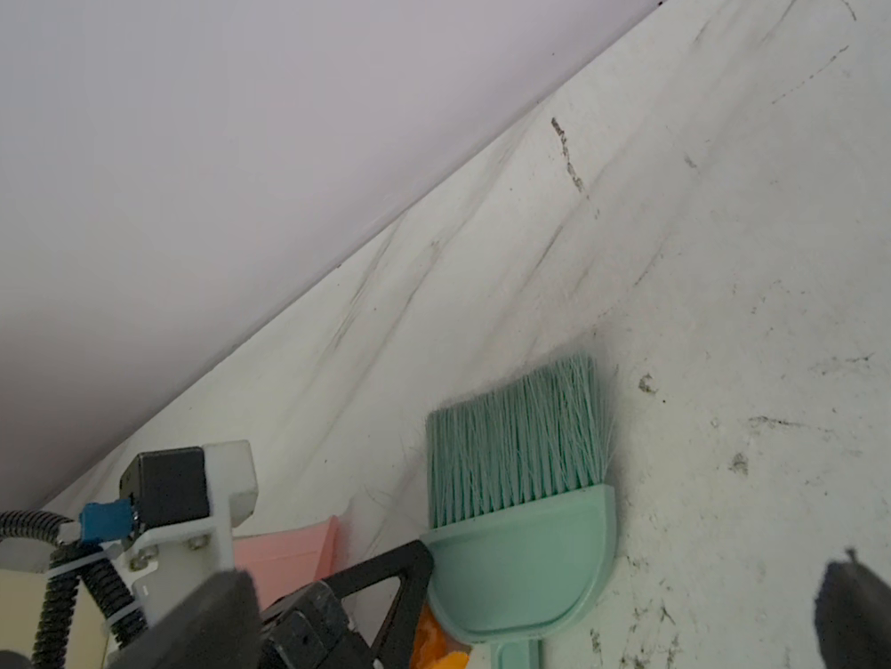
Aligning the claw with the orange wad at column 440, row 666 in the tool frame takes 4.1 centimeters left and 20.7 centimeters down.
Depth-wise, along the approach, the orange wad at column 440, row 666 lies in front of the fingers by 11.2 centimeters.
